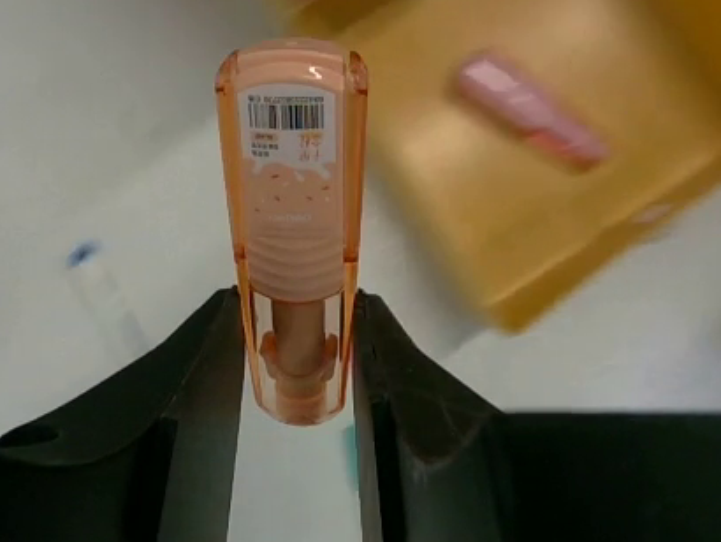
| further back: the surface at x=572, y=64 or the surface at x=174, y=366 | surface at x=572, y=64 |
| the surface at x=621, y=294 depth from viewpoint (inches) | 14 |
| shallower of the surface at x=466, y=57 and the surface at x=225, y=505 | surface at x=225, y=505 |
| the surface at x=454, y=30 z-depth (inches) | 14 |
